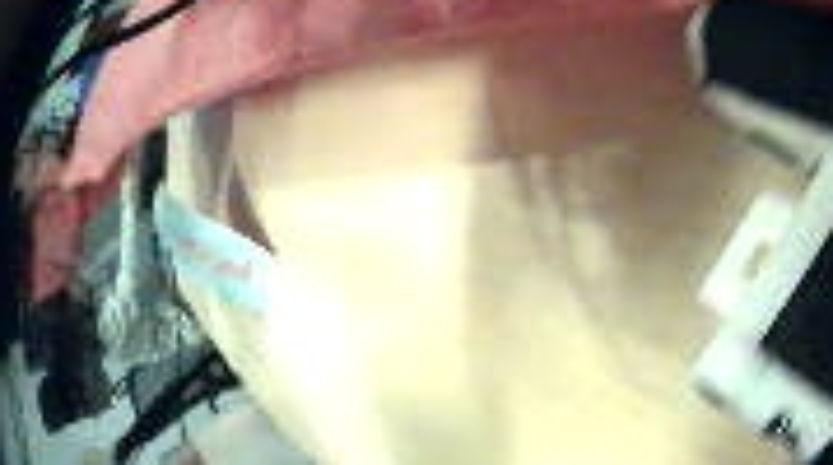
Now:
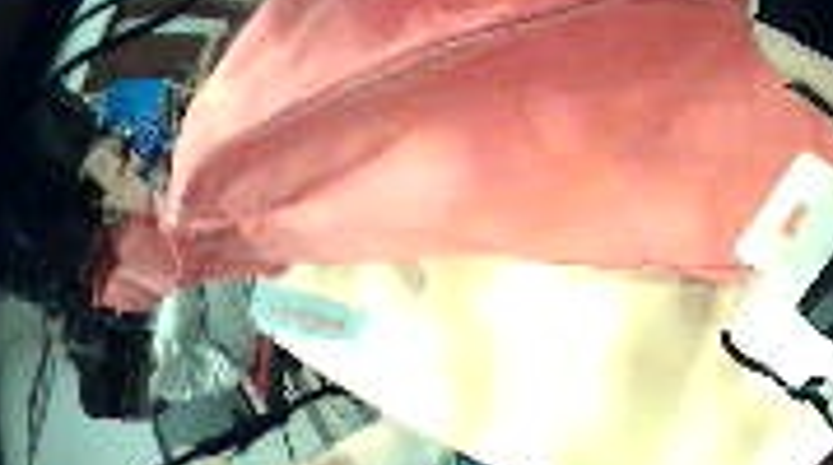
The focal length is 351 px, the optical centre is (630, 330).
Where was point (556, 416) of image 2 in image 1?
[380, 446]
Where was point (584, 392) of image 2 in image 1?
[403, 415]
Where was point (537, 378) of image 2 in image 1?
[336, 373]
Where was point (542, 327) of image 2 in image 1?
[317, 268]
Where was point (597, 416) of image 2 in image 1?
[438, 464]
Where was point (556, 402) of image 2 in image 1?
[371, 422]
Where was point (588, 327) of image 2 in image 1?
[376, 264]
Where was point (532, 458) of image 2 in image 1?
out of view
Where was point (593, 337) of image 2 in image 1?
[387, 288]
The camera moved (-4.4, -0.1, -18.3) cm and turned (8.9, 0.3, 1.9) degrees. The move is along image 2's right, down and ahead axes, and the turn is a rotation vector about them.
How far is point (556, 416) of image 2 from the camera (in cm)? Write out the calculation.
In image 1: (380, 446)
Lens distortion: too large to triangulate
Estimated depth ~ 30.5 cm
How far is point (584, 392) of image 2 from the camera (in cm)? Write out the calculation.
In image 1: (403, 415)
Lens distortion: too large to triangulate
Estimated depth ~ 29.1 cm
